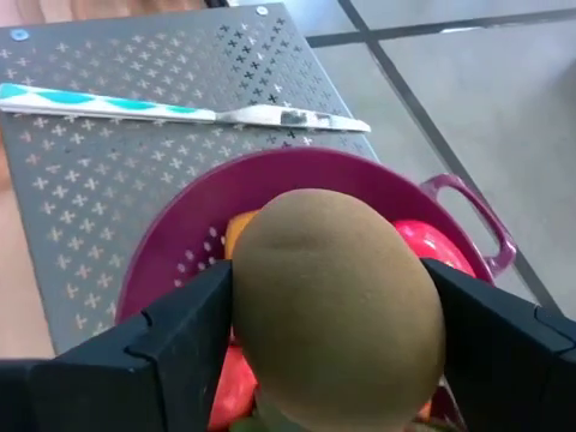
What is the Euclidean distance between the spot at pixel (x=37, y=267) and the olive-green fruit at (x=337, y=306), in centimeters? No need to be exact. about 17 centimetres
What is the Euclidean distance between the spot at pixel (x=391, y=65) and the spot at pixel (x=324, y=129), in centimeters? No need to be exact. about 177 centimetres
What is the Euclidean distance between the spot at pixel (x=519, y=87) and the spot at pixel (x=348, y=55), in centimeters? No need to be exact. about 95 centimetres
What is the Euclidean distance between the spot at pixel (x=309, y=263) and the spot at pixel (x=184, y=94), in centimeters? No need to be exact. about 21 centimetres
Which sits further from the lens, the olive-green fruit at (x=337, y=306) or the spot at pixel (x=37, y=267)? the spot at pixel (x=37, y=267)
